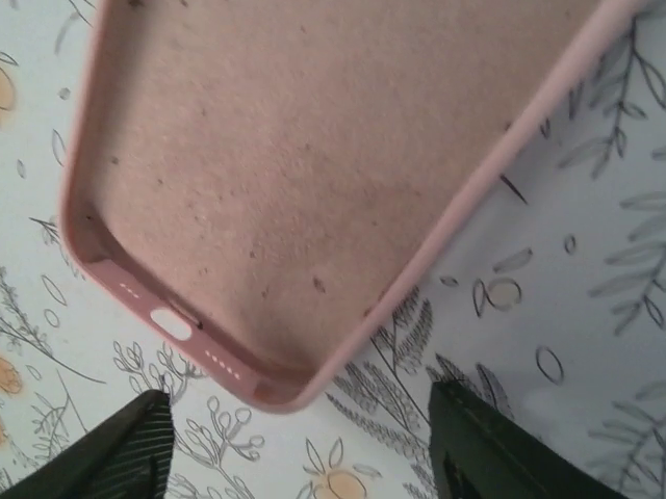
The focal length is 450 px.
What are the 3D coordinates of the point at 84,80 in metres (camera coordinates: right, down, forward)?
(-0.057, -0.039, 0.098)

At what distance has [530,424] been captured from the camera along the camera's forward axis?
3.62 inches

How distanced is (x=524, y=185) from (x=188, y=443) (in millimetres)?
116

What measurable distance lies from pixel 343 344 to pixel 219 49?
0.066m

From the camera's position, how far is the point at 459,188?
3.18 inches

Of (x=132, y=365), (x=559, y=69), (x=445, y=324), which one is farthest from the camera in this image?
(x=132, y=365)

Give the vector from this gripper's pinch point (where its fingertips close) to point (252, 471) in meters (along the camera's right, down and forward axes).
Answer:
(-0.017, 0.029, 0.031)

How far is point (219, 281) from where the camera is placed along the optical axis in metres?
0.106

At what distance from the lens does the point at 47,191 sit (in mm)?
116

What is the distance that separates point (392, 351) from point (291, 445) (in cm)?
4.3

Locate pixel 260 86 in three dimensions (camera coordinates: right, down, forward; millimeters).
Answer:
(-14, -32, 86)

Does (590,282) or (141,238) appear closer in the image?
(590,282)

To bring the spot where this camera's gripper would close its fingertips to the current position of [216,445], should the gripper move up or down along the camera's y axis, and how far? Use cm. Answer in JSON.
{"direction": "down", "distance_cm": 2.2}

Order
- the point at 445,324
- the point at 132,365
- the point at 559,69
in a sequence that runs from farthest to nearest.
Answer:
1. the point at 132,365
2. the point at 445,324
3. the point at 559,69

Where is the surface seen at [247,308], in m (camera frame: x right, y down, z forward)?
(-0.021, 0.014, 0.106)

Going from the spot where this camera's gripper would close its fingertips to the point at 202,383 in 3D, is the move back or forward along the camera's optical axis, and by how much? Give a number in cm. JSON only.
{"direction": "forward", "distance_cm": 2.5}

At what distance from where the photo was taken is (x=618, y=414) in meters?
0.085

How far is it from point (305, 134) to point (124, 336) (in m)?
0.082

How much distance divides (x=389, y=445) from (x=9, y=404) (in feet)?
0.493

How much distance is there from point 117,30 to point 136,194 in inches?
1.42

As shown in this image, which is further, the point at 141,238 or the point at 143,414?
the point at 141,238

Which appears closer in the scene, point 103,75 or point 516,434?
point 516,434

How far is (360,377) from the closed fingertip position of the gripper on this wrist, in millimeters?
15

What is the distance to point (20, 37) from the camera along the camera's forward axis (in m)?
0.101

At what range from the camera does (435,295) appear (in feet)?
0.292

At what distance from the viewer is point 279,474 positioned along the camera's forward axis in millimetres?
122

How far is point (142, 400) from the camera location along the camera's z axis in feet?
0.267
